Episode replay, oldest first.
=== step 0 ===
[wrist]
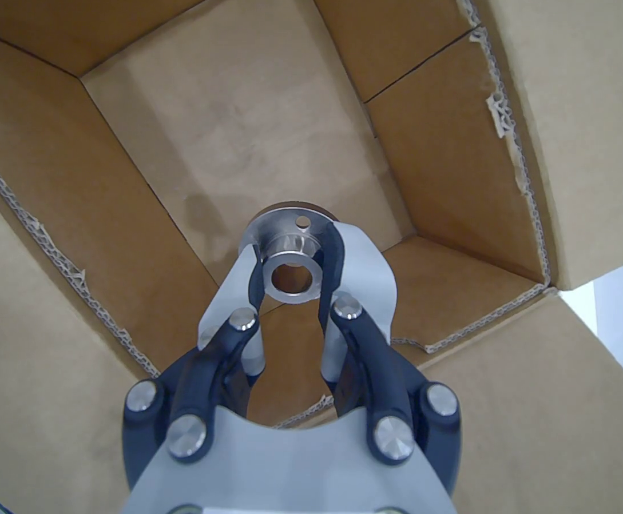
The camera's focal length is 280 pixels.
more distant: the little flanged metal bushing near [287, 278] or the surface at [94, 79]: the surface at [94, 79]
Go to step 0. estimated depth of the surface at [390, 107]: 22.0 cm
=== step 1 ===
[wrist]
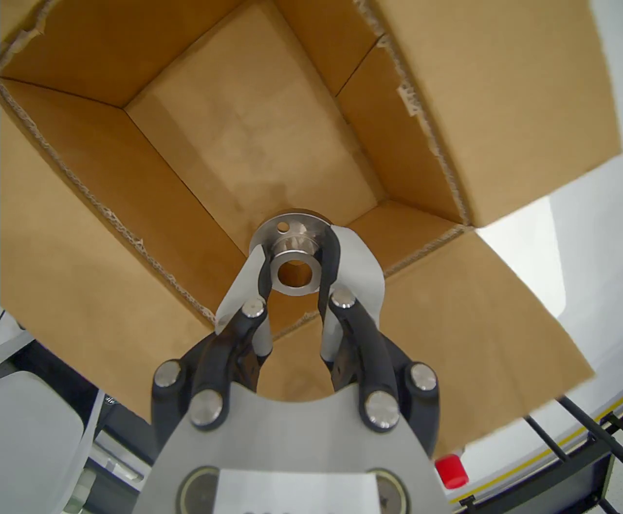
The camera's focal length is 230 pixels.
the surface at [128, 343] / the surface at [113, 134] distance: 20.7 cm
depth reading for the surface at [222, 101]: 27.3 cm
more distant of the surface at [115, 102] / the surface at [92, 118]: the surface at [115, 102]
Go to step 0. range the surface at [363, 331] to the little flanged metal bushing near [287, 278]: 5.5 cm
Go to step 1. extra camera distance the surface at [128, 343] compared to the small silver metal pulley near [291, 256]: 7.3 cm
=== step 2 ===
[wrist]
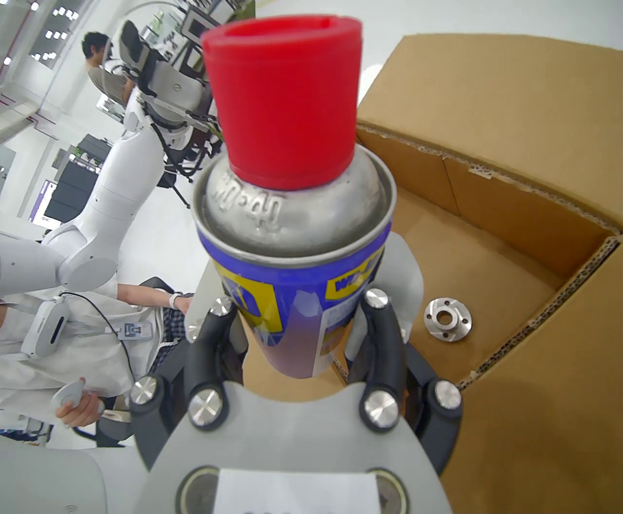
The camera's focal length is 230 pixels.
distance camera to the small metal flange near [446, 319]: 30.6 cm
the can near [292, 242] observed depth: 6.1 cm
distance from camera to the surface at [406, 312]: 9.2 cm
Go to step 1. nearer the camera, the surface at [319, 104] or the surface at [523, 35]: the surface at [523, 35]
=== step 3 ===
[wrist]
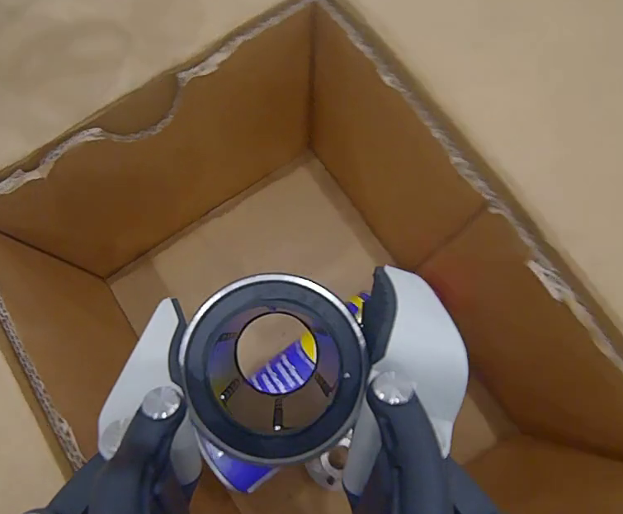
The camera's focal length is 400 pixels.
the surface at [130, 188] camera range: 25.1 cm
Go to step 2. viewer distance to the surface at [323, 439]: 5.2 cm
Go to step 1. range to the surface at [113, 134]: 22.8 cm
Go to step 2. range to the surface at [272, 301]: 7.5 cm
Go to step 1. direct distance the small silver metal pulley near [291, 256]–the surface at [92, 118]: 25.5 cm
